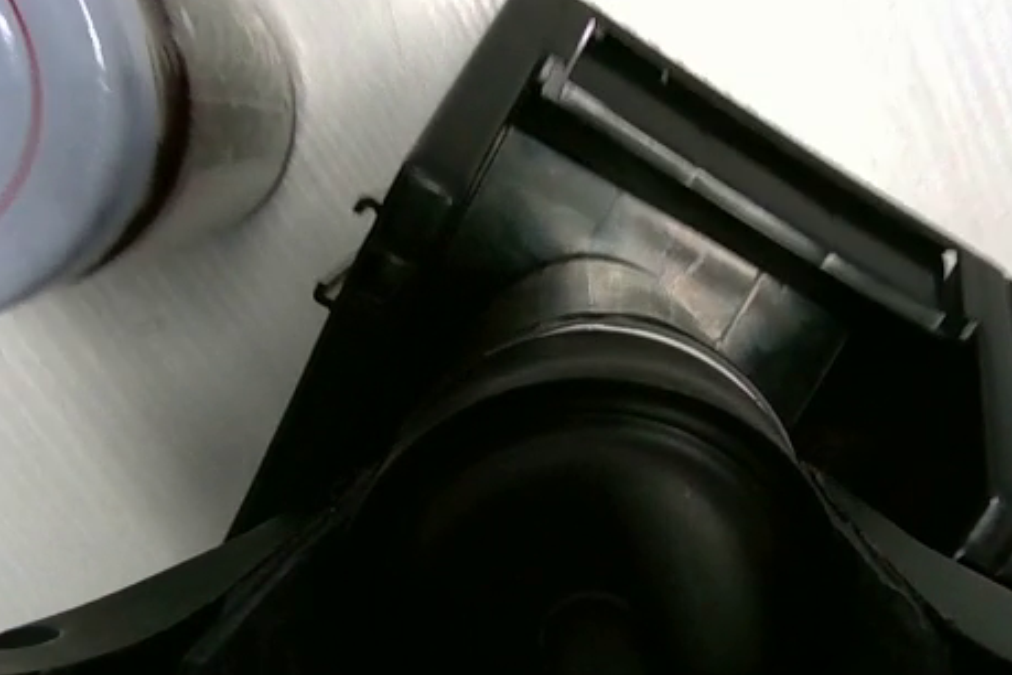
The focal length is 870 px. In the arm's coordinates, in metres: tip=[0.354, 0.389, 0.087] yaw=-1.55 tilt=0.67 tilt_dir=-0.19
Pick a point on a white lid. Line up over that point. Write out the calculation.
White lid: at (40, 73)
Spot straight below the gripper: (595, 481)
Gap right in the image ≈ -0.066 m
Gap up in the image ≈ 0.061 m
Image right, in the arm's axes = (cos(yaw), sin(yaw)) = (cos(-1.55), sin(-1.55)) = (0.021, -1.000)
Image up, in the arm's axes = (-sin(yaw), cos(yaw)) = (1.000, 0.021)
Move = gap right × image right + gap up × image up = -0.066 × (0.021, -1.000) + 0.061 × (1.000, 0.021) = (0.060, 0.067) m
New position = tip + move = (0.354, 0.389) + (0.060, 0.067) = (0.414, 0.456) m
Length of the move = √(0.060² + 0.067²) = 0.090 m
Lined up before moving (within 0.02 m)? 0.090 ≥ 0.02, so no
